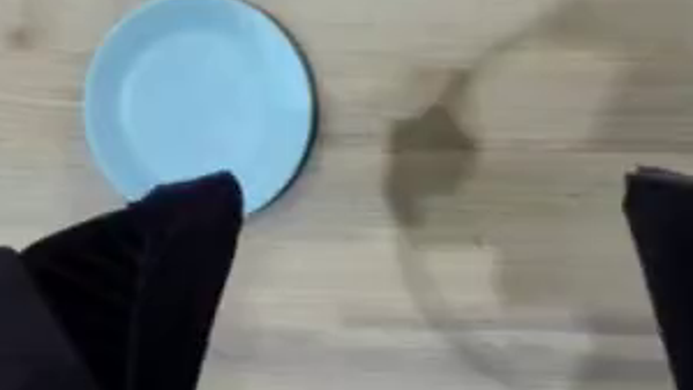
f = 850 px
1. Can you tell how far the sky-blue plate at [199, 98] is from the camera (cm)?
42.2 centimetres.
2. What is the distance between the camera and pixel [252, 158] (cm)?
42.0 centimetres.
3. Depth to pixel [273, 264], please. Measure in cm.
43.1 centimetres.
